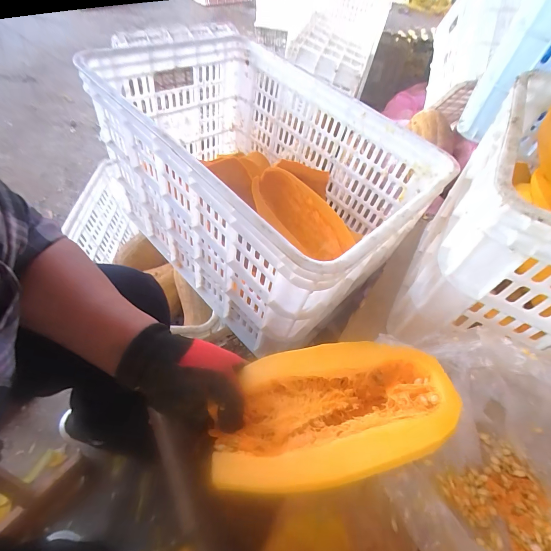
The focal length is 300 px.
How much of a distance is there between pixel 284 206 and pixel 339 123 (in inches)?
7.07

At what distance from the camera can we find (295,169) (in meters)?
0.61

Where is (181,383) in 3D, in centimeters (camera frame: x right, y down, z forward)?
(-8.6, 9.9, 27.9)

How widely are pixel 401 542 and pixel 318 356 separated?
235 mm

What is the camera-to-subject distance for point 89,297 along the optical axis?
1.013 ft

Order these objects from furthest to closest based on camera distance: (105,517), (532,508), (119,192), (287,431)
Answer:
(119,192) → (105,517) → (532,508) → (287,431)

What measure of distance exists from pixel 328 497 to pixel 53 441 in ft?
2.18

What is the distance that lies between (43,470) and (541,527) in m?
0.87

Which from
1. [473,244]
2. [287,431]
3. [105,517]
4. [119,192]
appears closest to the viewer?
[287,431]

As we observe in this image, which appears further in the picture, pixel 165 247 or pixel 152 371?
pixel 165 247

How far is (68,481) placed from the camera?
2.079ft

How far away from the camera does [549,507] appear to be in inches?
13.53

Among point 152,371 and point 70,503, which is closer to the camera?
point 152,371

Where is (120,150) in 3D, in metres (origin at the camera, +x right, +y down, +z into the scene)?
(-0.265, -0.214, 0.518)

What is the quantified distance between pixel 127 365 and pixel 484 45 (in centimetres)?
130.5

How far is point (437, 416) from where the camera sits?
10.12 inches

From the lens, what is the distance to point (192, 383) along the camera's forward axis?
0.28 m

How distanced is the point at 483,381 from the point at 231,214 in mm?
347

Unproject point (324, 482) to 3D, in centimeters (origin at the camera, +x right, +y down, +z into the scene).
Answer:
(3.8, 16.2, 23.7)

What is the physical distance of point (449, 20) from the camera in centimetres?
90.5

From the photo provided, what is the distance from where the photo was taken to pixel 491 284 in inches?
12.34

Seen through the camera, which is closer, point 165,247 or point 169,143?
point 169,143

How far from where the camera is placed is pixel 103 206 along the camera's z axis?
841 millimetres
